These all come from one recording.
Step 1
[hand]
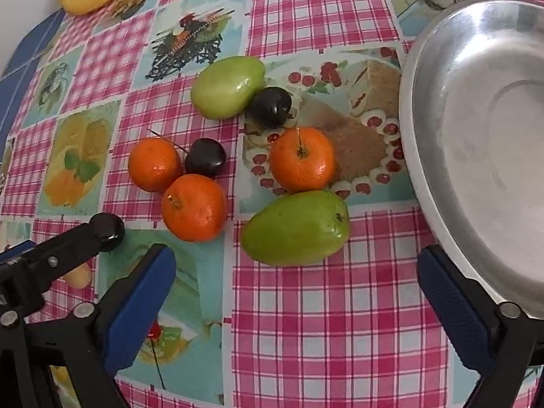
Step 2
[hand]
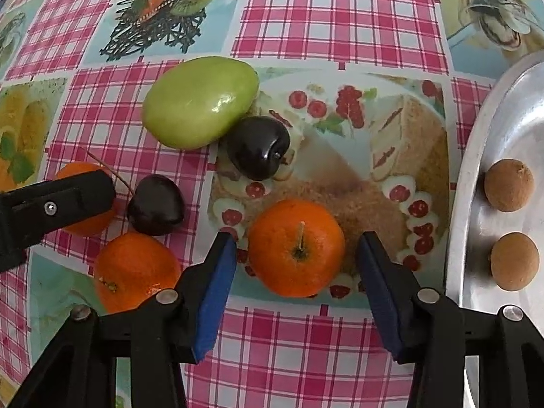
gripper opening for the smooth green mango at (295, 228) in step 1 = 0.036 m
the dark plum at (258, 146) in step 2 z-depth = 0.122 m
